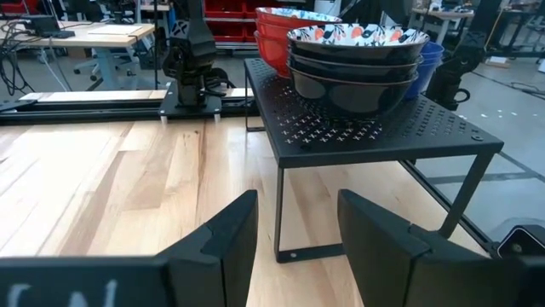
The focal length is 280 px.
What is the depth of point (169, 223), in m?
0.336
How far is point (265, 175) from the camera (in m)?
0.426
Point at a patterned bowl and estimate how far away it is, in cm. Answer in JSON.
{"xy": [368, 51], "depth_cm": 19.6}
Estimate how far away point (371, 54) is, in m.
0.197
